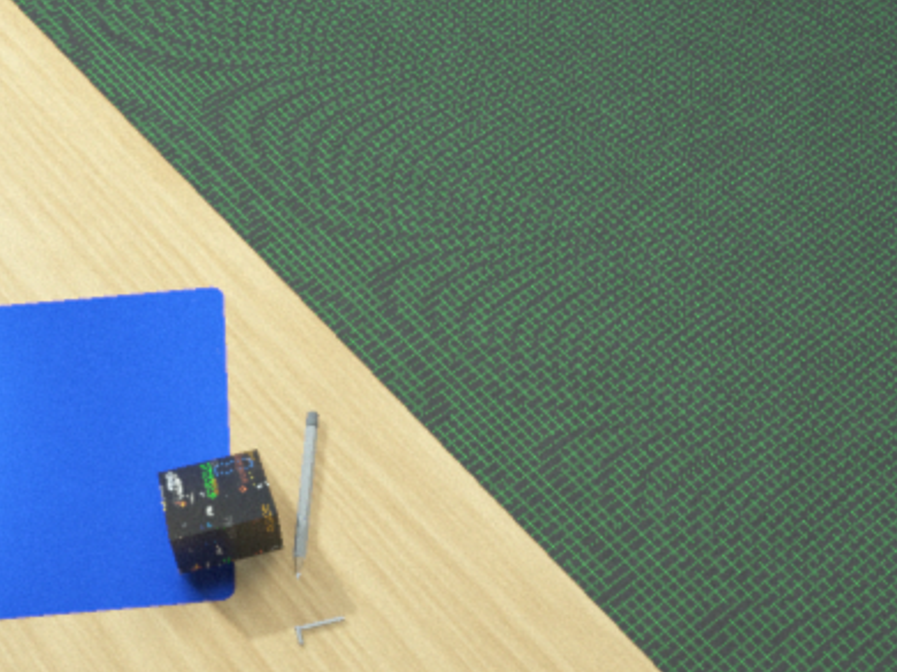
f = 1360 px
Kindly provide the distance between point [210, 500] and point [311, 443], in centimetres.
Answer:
8.9
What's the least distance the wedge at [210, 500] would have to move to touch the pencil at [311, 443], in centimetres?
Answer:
0.7
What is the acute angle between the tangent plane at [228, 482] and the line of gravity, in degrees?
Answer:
59
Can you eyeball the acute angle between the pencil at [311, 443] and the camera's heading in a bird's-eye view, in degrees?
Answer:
1
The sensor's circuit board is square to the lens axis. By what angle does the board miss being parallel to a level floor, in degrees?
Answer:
36
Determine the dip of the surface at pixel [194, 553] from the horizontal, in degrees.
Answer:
90
